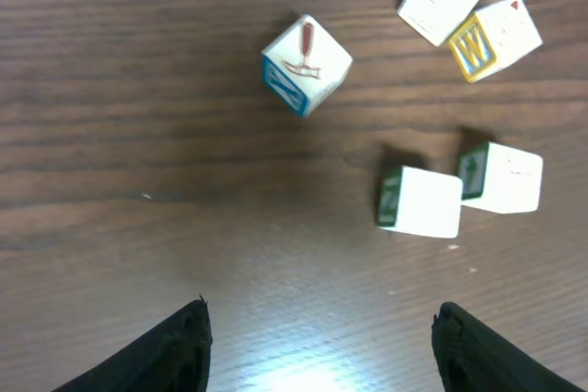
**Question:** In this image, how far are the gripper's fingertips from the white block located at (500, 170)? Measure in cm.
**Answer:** 13.2

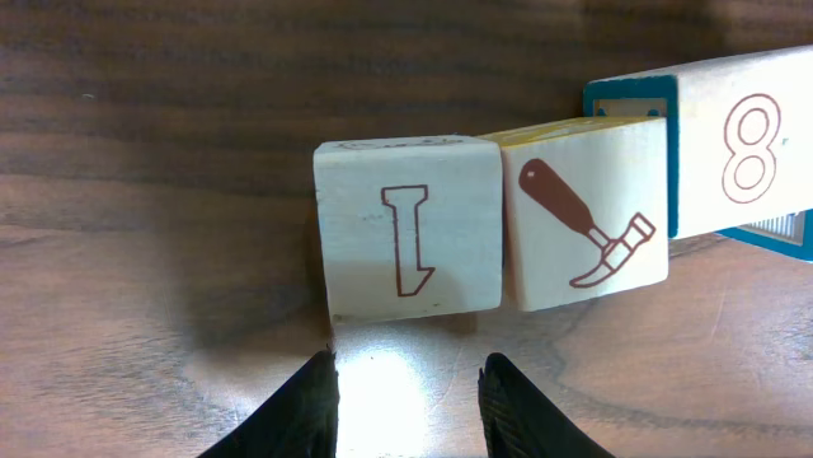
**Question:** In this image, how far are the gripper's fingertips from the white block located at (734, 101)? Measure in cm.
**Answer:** 8.5

